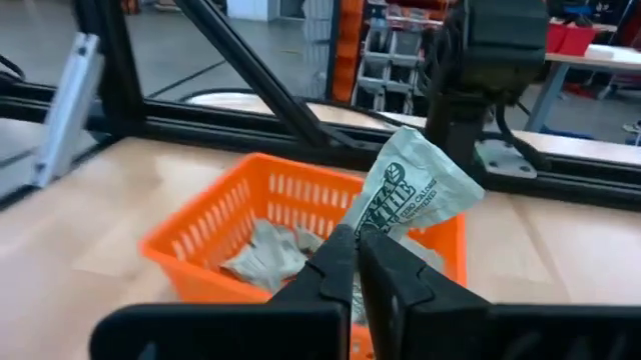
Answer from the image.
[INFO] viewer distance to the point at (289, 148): 34 centimeters
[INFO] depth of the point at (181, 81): 280 centimeters
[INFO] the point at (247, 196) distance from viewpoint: 23 centimeters
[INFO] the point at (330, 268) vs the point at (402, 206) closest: the point at (330, 268)
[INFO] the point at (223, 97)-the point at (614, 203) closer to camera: the point at (614, 203)
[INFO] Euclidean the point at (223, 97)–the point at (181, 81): 269 centimeters
